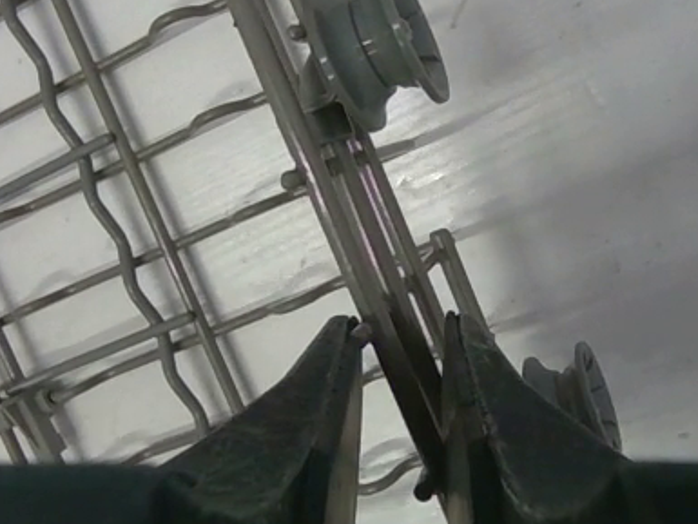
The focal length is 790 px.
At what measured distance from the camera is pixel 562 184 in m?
0.211

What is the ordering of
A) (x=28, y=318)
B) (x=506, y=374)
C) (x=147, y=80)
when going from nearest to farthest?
(x=506, y=374) < (x=147, y=80) < (x=28, y=318)

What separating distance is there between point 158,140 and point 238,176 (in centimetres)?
2.8

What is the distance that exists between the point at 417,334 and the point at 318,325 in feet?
0.341

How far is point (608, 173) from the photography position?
0.206 m

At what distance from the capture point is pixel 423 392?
0.137 m

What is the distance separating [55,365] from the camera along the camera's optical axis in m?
0.271

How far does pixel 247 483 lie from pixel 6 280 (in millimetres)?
224

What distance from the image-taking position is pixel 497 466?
7.5 centimetres

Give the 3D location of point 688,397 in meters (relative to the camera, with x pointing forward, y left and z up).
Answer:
(0.213, -0.094, -0.038)

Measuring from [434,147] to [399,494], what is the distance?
107 millimetres

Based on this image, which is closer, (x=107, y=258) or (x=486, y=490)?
(x=486, y=490)

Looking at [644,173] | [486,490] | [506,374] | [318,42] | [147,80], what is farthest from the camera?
[147,80]

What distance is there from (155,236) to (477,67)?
11.3 cm

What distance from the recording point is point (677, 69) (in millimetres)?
196

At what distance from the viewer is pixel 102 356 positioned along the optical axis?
0.262 m

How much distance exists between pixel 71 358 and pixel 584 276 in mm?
169

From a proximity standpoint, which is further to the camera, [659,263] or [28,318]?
[28,318]

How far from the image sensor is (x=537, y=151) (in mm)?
211

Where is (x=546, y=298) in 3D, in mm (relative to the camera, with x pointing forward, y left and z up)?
(219, -56, -10)

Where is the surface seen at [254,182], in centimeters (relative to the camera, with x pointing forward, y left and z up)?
(23.7, 2.7, 2.4)

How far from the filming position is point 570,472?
74mm
